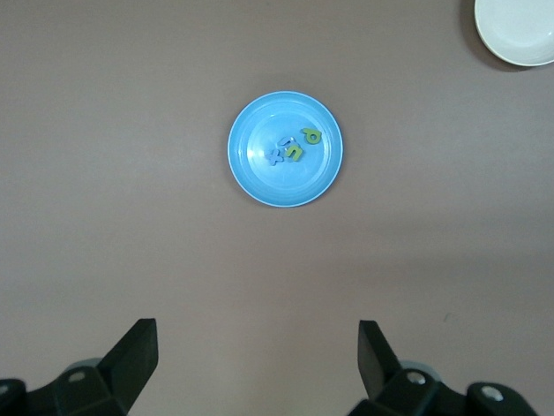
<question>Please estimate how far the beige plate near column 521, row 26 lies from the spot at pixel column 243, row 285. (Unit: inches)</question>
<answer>26.2 inches</answer>
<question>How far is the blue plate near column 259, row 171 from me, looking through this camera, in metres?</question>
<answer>0.613 metres</answer>
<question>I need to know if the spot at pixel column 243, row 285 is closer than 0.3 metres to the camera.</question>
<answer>no</answer>
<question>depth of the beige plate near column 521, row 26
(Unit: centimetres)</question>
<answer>58.2 centimetres</answer>
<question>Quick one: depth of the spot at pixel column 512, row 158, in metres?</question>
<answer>0.608 metres</answer>
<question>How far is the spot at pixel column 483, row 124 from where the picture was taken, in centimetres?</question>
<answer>60.4 centimetres</answer>
